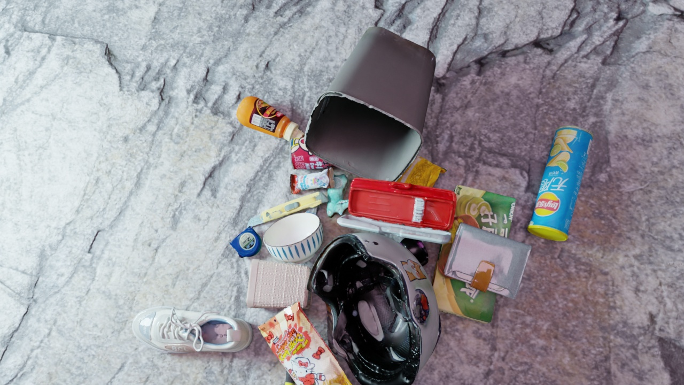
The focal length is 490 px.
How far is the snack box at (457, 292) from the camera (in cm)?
92.0
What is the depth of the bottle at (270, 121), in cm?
104.1
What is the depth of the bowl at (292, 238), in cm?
95.4
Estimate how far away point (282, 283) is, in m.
0.89
